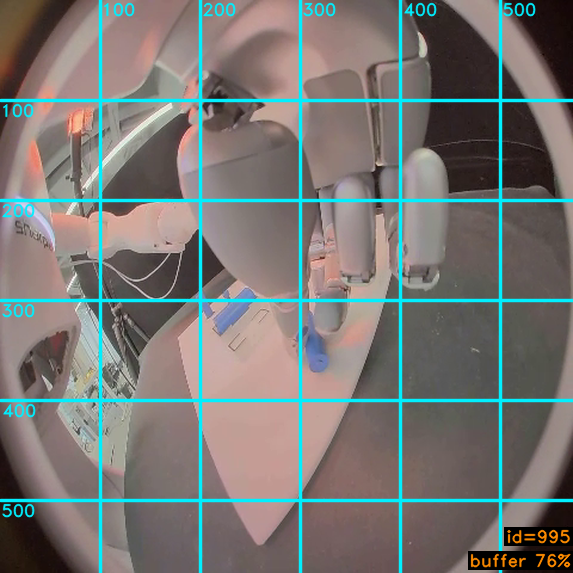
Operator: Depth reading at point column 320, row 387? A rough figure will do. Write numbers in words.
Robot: ten centimetres
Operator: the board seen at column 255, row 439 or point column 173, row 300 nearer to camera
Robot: the board seen at column 255, row 439
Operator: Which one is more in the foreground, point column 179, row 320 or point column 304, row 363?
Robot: point column 304, row 363
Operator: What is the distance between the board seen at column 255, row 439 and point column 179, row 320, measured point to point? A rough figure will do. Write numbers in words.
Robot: fifty-two centimetres
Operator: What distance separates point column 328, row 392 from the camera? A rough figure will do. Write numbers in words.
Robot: nine centimetres
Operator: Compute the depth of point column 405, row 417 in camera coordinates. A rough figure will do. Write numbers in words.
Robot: six centimetres
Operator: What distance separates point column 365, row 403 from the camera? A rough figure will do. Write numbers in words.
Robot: eight centimetres
